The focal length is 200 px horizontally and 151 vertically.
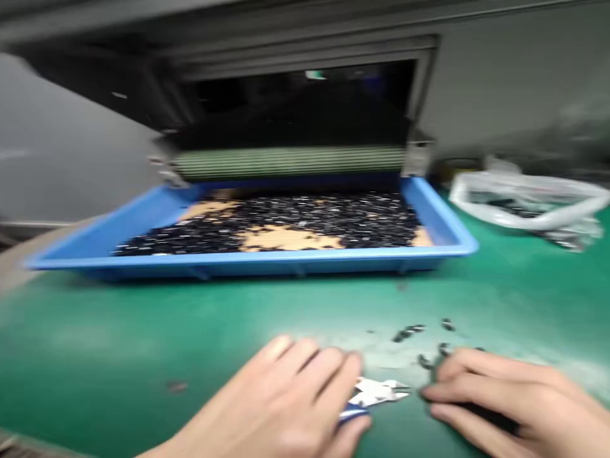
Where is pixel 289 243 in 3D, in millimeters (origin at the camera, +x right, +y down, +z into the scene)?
(-24, 33, 346)

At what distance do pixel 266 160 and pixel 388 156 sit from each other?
222mm

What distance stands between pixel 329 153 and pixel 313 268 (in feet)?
0.877

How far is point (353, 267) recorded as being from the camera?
0.255 meters

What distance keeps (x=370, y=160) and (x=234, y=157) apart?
0.818 feet

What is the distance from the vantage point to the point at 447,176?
463 mm

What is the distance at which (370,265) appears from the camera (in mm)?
249

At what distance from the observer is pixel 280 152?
14.86 inches

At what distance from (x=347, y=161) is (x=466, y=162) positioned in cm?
33.8

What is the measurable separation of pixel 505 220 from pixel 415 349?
0.293 meters

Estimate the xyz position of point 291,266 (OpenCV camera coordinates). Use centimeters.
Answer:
(-1.6, 6.7, 27.5)

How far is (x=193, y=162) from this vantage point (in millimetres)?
415

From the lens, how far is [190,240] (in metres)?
0.380

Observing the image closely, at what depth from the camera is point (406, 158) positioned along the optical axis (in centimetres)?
34.3

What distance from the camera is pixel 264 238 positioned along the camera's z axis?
1.217ft

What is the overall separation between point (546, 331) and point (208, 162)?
0.572 m

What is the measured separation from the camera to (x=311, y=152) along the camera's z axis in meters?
0.368

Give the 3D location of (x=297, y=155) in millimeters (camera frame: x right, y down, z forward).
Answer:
(-11, -175, 375)
